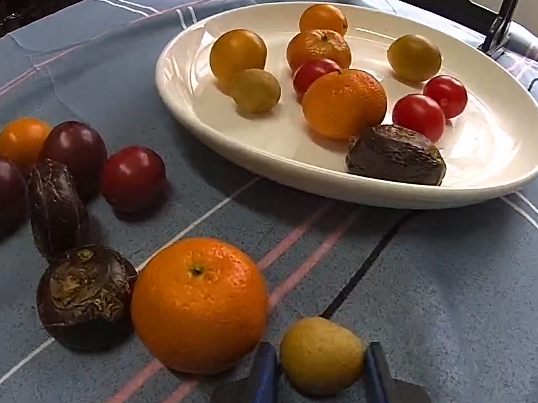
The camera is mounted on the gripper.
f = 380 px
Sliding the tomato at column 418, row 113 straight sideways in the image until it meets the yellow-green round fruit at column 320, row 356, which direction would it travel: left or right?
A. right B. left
B

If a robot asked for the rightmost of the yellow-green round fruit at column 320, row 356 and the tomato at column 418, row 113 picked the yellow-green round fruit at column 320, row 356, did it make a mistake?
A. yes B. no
A

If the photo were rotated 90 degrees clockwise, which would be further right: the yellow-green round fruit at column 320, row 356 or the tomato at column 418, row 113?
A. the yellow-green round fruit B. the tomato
B

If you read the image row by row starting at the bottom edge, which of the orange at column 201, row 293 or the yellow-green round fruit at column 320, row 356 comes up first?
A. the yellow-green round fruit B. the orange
A

